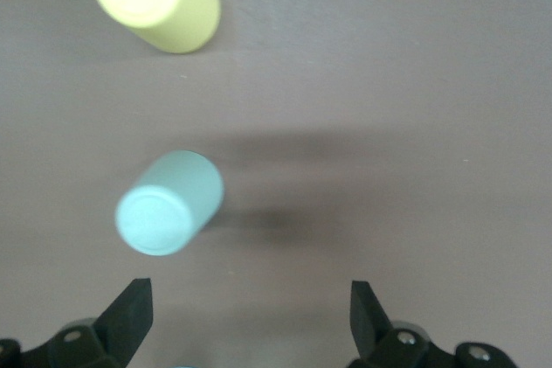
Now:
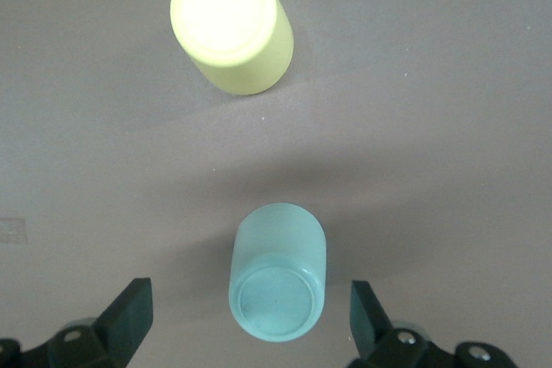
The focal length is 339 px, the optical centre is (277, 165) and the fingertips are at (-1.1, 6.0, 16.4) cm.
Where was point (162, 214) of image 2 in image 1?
[88, 142]
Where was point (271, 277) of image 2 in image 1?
[153, 205]
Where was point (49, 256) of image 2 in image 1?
out of view
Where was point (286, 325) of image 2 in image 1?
[159, 243]
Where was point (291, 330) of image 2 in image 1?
[162, 248]
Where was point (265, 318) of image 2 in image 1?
[142, 234]
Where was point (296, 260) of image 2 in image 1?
[180, 197]
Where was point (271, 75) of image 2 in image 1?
[190, 40]
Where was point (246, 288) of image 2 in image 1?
[130, 208]
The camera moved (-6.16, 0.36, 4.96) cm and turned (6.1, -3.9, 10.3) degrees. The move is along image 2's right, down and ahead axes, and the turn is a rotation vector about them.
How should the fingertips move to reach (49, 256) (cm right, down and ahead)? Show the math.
In image 1: out of view, so can't triangulate
Depth ≈ 28.4 cm
Right of the camera ≈ -19.3 cm
Down from the camera ≈ 7.7 cm
Offset = (right, down, depth) - fingertips = (-19.3, 7.7, 28.4) - (-1.1, 6.0, 16.4) = (-18.2, 1.7, 12.0) cm
If I closed now, would that point be between the fingertips? no
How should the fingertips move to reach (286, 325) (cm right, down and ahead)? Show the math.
In image 1: (159, 243)
Lens distortion: small
Corrected for the turn = (159, 243) rotated by (-6.1, 3.9, -10.3) degrees = (200, 298)
Parallax in x = 200 - 286 = -86 px
Pixels from centre = 200 - 277 = -77 px
Depth = (focal length * move right - pixels from centre * move ahead) / parallax = (339 * (-6.16) - (-77) * 4.96) / (-86) = (-2088.24 - (-381.92)) / (-86) = -1706.32 / (-86) = 19.8 cm
Right of the camera = (x - centre x) * depth / focal length = (286 - 277) * 19.8 / 339 = 0.5 cm
Down from the camera = (y - centre y) * depth / focal length = (325 - 165) * 19.8 / 339 = 9.3 cm
Offset = (right, down, depth) - fingertips = (0.5, 9.3, 19.8) - (-1.1, 6.0, 16.4) = (1.6, 3.3, 3.4) cm
If I closed now, would that point be between the fingertips? no
